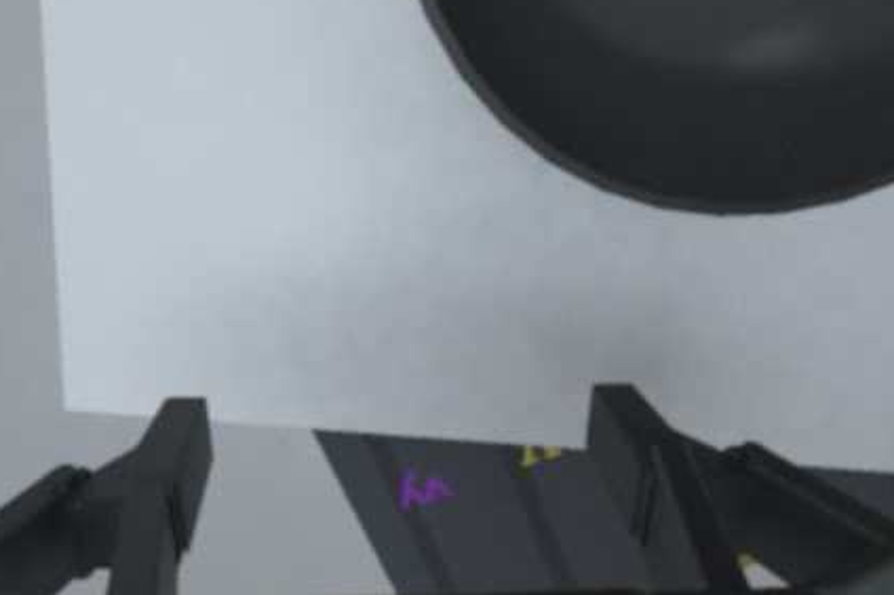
Q: What is the full left/right, up/down, forward/back move of the jaws toward the spot at (216, 102)?
[1] left: 4.9 cm; down: 5.9 cm; forward: 6.8 cm
[2] right: 4.9 cm; up: 5.9 cm; forward: 6.8 cm
[3] right: 4.9 cm; down: 5.9 cm; forward: 6.8 cm
[4] left: 4.9 cm; up: 5.9 cm; forward: 6.8 cm
A: [4]
Q: fingertips to the spot at (87, 363) under 23 cm?
[1] No
[2] Yes
A: [2]
Q: Please check if the fingers are aligned to the spot at (125, 401) within 4.9 cm.
[1] No
[2] Yes
A: [1]
Q: From the fingertips, how far forward (along the gripper axis) is the spot at (125, 401)?
[1] 12.6 cm
[2] 6.7 cm
A: [2]
